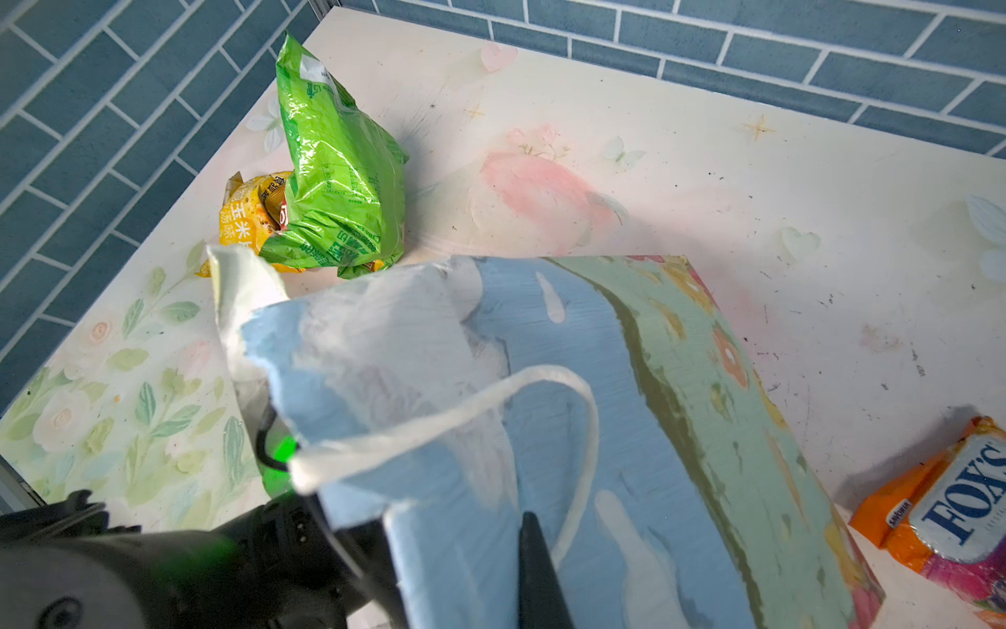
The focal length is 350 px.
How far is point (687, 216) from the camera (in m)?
0.372
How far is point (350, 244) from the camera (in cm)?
32.5
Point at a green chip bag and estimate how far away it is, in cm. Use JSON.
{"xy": [336, 180], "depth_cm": 31.6}
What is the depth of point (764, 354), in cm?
31.9
